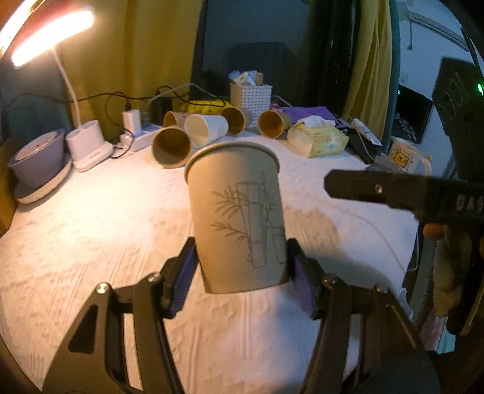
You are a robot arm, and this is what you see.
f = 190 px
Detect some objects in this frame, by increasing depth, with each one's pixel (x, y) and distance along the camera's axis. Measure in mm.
- white charger: [132, 121]; 329 mm
- white paper cup: [202, 130]; 337 mm
- yellow tissue pack: [327, 140]; 347 mm
- white power strip: [145, 139]; 357 mm
- black power adapter: [160, 106]; 368 mm
- yellow tissue pack: [214, 107]; 428 mm
- white plastic basket: [256, 99]; 458 mm

